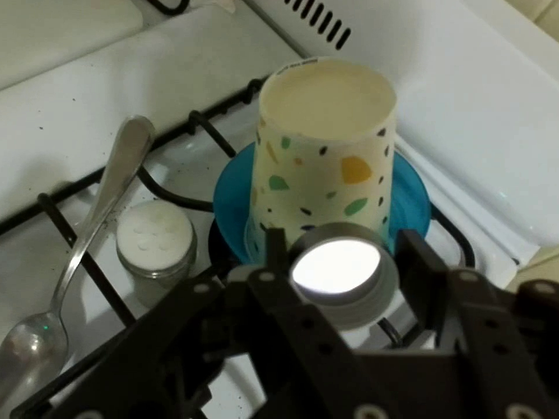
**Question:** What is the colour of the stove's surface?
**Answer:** The stove's surface is white.

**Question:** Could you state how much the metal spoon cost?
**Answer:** The price of the spoon cannot be determined from the photo.

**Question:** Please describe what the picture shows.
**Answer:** The picture shows a black gripper holding a ring-shaped object in front of an upside-down patterned paper cup and a blue dish on a white stove, with a spoon and a small white-topped shaker to the left.

**Question:** So how far away from us is the point seen at x=361, y=314 in this picture? Spell it out.
**Answer:** one hundred sixty-two millimetres

